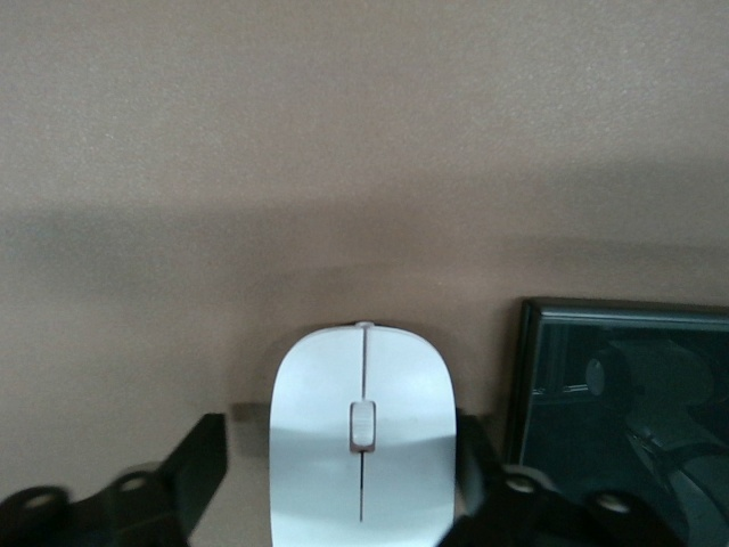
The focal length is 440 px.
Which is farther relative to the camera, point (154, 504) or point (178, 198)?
point (178, 198)

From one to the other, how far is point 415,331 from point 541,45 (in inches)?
3.59

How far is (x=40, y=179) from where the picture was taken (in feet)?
0.446

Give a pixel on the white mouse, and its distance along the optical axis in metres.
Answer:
(362, 438), 0.127 metres

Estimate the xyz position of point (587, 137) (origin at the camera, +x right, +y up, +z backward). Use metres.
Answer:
(0.064, 0.041, -0.128)

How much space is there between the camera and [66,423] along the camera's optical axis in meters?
0.155

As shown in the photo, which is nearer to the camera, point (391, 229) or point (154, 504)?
point (154, 504)

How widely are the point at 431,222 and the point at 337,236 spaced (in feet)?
0.095

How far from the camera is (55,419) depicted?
0.509 ft

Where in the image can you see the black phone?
(621, 423)

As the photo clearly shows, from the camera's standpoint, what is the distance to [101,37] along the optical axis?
4.96 inches

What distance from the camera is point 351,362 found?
0.127 metres

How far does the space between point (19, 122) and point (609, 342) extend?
186 mm

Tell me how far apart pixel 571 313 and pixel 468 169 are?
0.051 metres

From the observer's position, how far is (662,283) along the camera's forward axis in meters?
0.137

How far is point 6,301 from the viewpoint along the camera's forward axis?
146 millimetres

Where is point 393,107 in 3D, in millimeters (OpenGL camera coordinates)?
(7, 50, -128)

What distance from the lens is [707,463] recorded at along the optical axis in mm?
132
